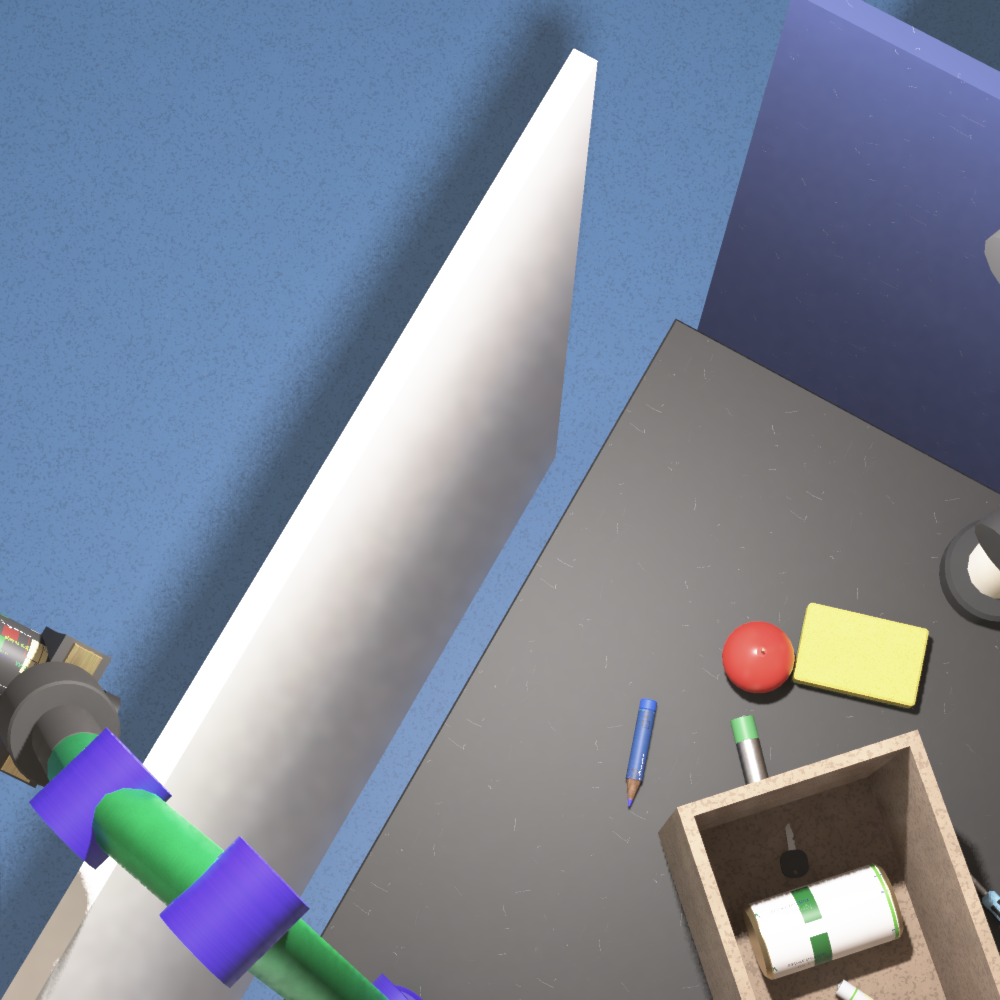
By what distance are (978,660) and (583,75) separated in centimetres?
67.5

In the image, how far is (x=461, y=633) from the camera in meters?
2.880

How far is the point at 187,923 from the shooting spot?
4.635ft

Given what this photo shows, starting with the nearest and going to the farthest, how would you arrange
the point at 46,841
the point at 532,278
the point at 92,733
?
the point at 92,733
the point at 532,278
the point at 46,841

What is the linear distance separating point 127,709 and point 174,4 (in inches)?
36.23

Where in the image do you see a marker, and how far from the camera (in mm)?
[640,746], 2062 mm

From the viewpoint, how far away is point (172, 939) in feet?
6.689

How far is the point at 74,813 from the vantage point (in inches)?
58.72

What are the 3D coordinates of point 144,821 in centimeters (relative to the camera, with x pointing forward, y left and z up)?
(147.4, 22.2, -20.0)

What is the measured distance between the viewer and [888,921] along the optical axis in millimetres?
1980

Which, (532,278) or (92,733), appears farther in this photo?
(532,278)

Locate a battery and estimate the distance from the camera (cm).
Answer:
(749, 749), 205.6 cm

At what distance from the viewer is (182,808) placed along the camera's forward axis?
5.749 feet

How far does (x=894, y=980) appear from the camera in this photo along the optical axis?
2.029 m

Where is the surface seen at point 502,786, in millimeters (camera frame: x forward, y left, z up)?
(2069, -2, -251)

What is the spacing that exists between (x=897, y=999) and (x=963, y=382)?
63.8cm

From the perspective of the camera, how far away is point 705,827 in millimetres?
2029

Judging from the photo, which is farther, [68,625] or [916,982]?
[68,625]

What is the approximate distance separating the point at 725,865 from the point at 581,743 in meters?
0.163
